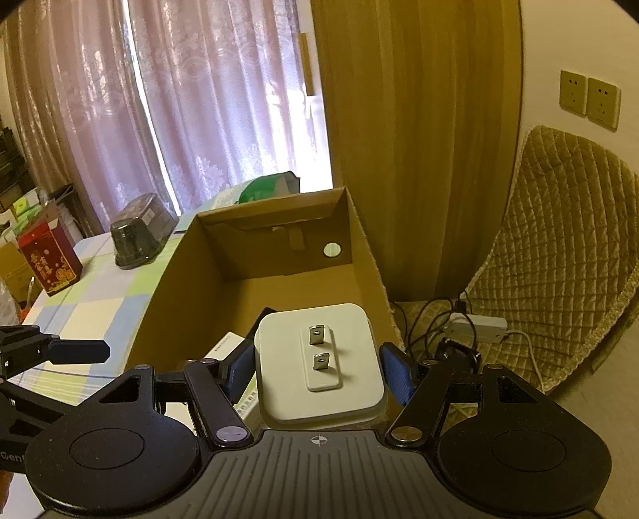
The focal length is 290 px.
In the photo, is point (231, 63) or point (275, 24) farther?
point (231, 63)

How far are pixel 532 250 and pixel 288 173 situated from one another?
55.8 centimetres

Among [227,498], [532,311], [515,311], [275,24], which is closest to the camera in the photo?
[227,498]

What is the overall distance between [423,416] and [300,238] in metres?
0.366

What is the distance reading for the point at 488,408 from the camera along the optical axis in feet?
0.202

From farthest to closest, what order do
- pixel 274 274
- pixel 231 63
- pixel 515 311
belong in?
pixel 231 63
pixel 515 311
pixel 274 274

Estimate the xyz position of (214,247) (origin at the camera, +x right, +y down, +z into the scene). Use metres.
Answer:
(-0.150, -0.042, 0.415)

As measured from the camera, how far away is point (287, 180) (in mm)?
574

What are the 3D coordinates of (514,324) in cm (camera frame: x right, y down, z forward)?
(48.2, 11.9, 61.8)

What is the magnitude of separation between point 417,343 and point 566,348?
0.364m

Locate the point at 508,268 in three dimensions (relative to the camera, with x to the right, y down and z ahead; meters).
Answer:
(0.470, -0.019, 0.634)

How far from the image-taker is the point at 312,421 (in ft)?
0.343

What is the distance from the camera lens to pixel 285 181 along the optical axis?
0.569 m

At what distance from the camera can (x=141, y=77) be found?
1033 mm

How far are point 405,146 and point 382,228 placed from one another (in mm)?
224

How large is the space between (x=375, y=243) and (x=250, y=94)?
986mm

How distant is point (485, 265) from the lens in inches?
28.78

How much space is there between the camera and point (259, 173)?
1.454m

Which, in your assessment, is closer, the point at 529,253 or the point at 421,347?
the point at 529,253

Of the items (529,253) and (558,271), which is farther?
(529,253)

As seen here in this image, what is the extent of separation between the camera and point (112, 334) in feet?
1.320

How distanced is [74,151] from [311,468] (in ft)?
6.369

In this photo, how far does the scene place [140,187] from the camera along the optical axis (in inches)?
55.28
